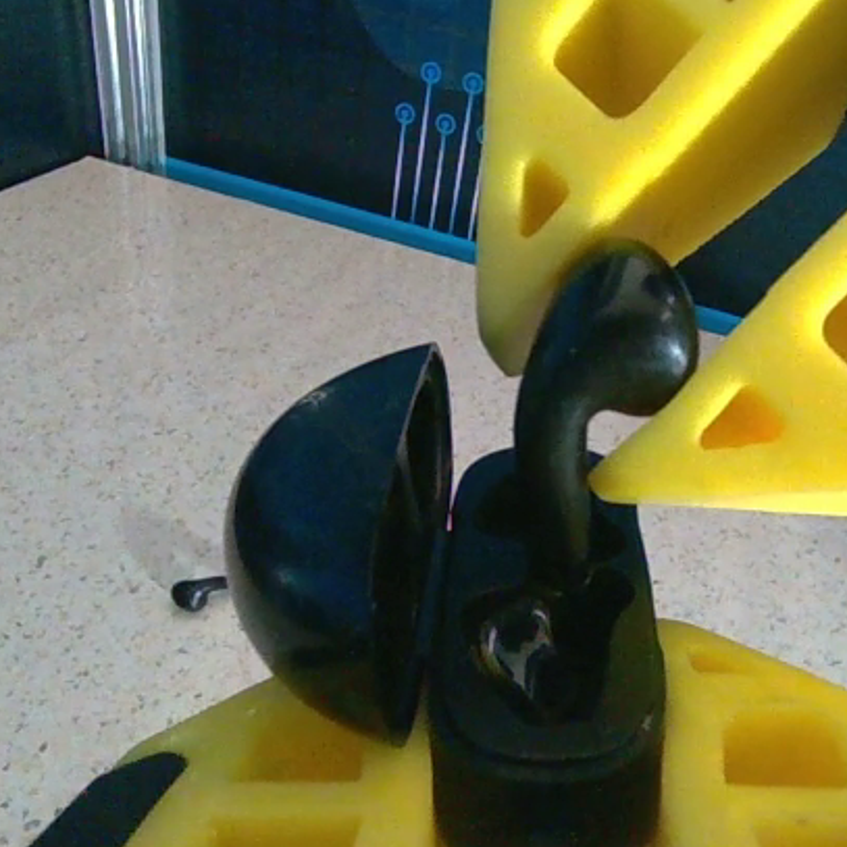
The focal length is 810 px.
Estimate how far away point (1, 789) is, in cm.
27.4
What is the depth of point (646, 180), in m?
0.067
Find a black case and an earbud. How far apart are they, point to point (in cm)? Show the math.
Black case: pixel (537, 666), depth ~ 6.8 cm
Earbud: pixel (569, 438), depth ~ 6.7 cm
Difference across the image ~ 2.0 cm
Depth difference = 6.8 - 6.7 = 0.1 cm
Total distance = sqrt(difference across the image**2 + depth difference**2) = sqrt(2.0**2 + 0.1**2) = 2.0 cm
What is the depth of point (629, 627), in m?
0.071
